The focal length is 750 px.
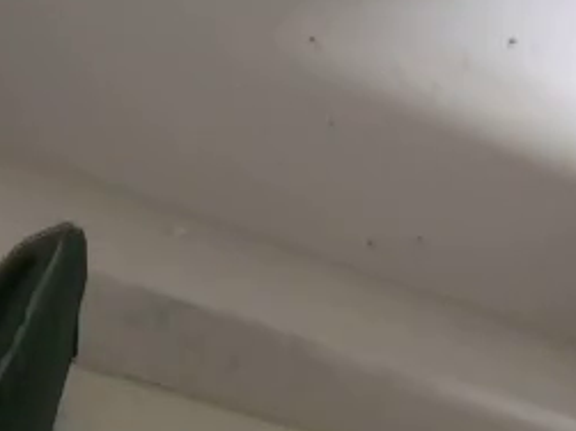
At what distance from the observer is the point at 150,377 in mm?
163

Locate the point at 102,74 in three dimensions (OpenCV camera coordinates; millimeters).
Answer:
(-67, -50, 282)

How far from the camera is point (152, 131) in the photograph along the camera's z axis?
0.285m

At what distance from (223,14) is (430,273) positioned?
0.124m

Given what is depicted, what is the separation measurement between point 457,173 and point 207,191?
0.096 metres

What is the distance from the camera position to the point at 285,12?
0.929 ft

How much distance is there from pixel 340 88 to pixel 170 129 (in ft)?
0.212

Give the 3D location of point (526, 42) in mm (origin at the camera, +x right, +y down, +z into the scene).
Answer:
(90, -65, 288)

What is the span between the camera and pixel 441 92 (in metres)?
0.289

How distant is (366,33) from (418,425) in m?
0.163

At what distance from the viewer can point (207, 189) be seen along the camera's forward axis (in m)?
0.288

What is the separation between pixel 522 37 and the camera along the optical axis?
0.943 ft

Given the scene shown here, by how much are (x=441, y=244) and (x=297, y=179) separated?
6.2 centimetres

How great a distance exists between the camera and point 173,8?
281mm

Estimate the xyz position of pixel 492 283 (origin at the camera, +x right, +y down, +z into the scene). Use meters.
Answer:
(0.081, 0.027, 0.296)

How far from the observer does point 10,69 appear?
280mm

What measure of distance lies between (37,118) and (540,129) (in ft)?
0.616

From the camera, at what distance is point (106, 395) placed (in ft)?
0.500
